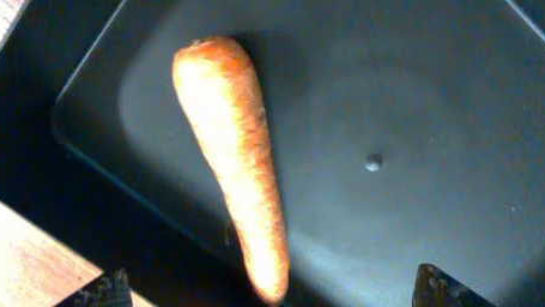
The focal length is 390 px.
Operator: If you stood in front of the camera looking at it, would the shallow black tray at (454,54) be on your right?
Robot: no
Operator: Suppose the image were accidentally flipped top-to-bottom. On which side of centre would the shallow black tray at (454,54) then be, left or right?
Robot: right
